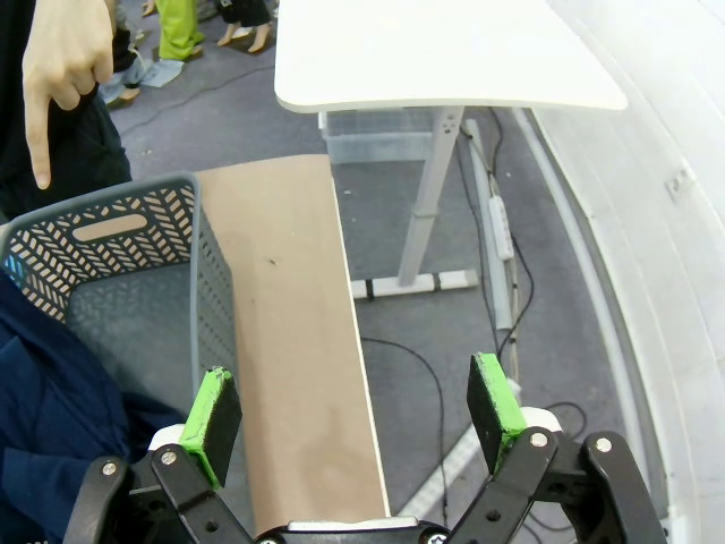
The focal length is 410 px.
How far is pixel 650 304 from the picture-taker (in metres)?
0.971

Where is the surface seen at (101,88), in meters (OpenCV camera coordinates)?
(-1.179, -0.842, 1.420)

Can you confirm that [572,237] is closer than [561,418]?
No

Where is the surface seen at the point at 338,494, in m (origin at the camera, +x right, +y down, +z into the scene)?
(-0.026, 0.190, 0.330)

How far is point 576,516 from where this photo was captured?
8.7cm

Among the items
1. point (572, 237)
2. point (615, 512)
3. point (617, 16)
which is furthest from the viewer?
point (572, 237)

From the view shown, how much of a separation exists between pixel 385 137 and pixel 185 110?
34.35 inches

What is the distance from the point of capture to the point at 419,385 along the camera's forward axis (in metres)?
1.052

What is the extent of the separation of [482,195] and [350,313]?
1.065 meters

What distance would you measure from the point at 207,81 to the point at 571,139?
1521mm

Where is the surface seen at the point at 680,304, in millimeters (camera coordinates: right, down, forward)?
(820, 66, 858)

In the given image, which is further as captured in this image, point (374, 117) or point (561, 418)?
point (374, 117)

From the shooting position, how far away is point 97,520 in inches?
2.69

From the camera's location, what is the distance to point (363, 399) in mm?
375

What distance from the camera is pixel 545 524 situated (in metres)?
0.891

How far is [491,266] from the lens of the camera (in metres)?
1.227

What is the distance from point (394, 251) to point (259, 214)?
0.818m

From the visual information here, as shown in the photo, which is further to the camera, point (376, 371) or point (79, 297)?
point (376, 371)

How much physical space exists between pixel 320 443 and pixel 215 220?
27.6cm

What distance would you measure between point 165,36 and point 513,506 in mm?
2083

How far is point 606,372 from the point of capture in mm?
1082

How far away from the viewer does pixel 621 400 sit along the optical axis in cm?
103.6

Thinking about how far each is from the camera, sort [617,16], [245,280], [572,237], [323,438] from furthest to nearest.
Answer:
[572,237]
[617,16]
[245,280]
[323,438]
